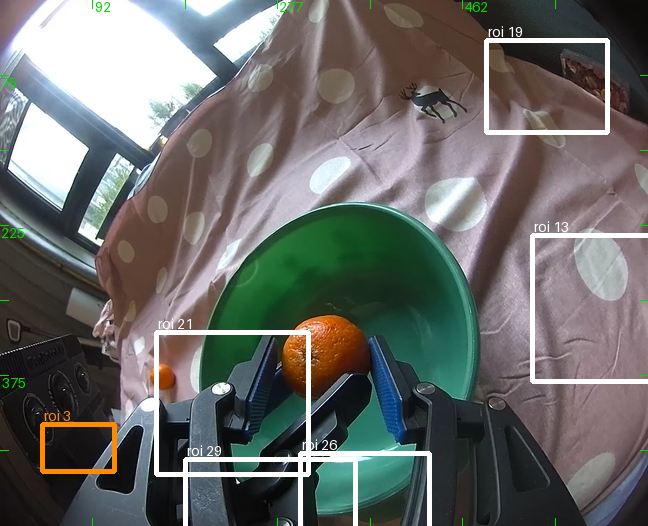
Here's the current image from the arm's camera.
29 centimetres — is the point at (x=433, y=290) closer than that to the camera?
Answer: yep
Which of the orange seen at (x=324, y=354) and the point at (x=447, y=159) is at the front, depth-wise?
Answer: the orange seen at (x=324, y=354)
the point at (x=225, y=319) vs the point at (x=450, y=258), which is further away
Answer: the point at (x=225, y=319)
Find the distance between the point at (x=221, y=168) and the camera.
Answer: 45.4 centimetres
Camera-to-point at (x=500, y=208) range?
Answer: 17.1 centimetres
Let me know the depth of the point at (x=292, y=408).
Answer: 19.7 centimetres
